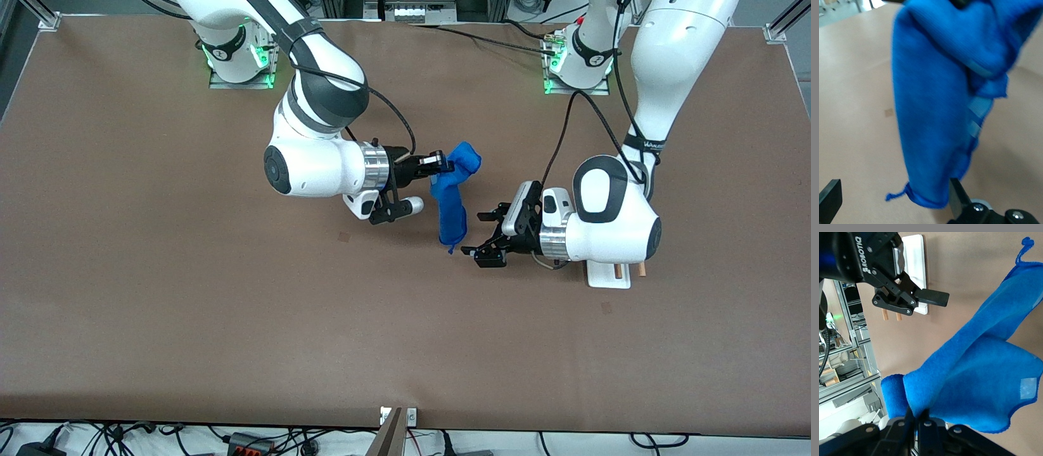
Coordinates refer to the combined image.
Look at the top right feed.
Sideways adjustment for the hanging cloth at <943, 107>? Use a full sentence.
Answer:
I need to move sideways to line up with the hanging cloth at <943, 107>, and the move is 4.2 centimetres to the right.
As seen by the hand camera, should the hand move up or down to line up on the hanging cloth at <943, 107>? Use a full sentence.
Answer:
For the jaws to point directly at the hanging cloth at <943, 107>, the camera frame direction is up.
